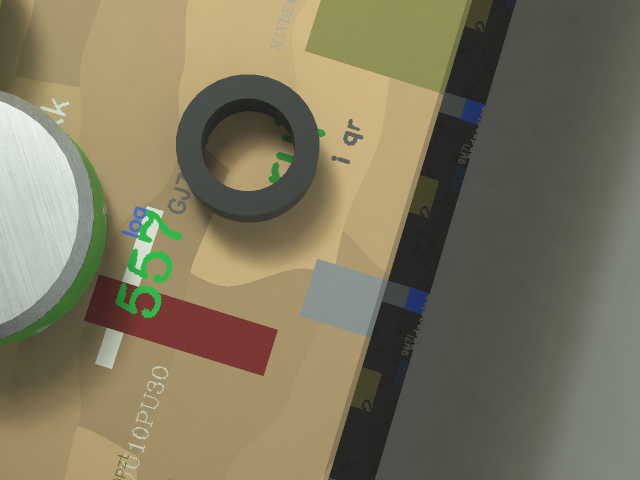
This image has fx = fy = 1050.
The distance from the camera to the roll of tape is 36 centimeters.
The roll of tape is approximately 5 centimeters in width.
